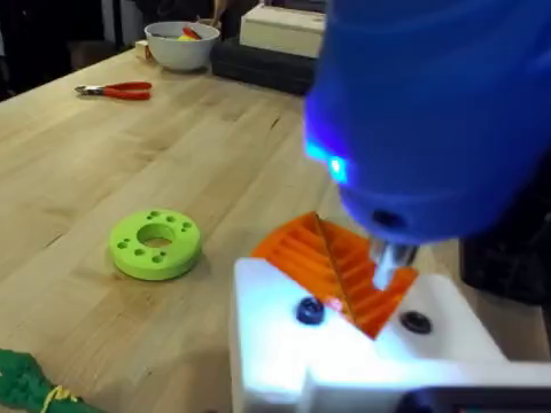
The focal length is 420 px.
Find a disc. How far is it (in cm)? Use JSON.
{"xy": [155, 243], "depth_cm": 42.1}
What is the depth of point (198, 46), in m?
0.811
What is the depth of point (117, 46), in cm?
239.0
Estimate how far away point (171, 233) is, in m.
0.419
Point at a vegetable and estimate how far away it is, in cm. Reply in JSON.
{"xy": [29, 384], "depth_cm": 28.2}
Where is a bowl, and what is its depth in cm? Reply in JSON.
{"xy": [181, 45], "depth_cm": 80.1}
